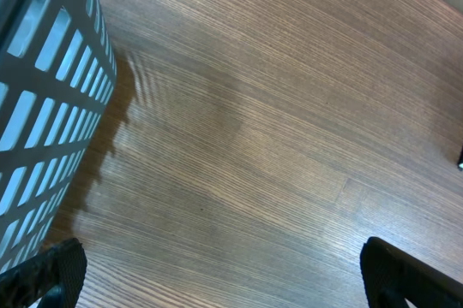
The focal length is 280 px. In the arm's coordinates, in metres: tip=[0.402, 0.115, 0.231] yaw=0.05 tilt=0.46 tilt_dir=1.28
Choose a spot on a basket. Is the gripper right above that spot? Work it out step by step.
Basket: pixel (19, 128)
Spot straight below the gripper: (191, 177)
Error right in the picture ≈ -0.081 m
Error up in the picture ≈ 0.043 m
Picture right, in the arm's axes = (cos(yaw), sin(yaw)) = (cos(0.05), sin(0.05)) = (0.999, 0.050)
Picture up, in the arm's axes = (-sin(yaw), cos(yaw)) = (-0.050, 0.999)
Move = error right × picture right + error up × picture up = -0.081 × (0.999, 0.050) + 0.043 × (-0.050, 0.999) = (-0.083, 0.039) m
New position = tip + move = (0.402, 0.115) + (-0.083, 0.039) = (0.319, 0.154) m
Distance to move = √((-0.083)² + 0.039²) = 0.092 m
Lined up (within 0.02 m)? 0.092 ≥ 0.02, so no
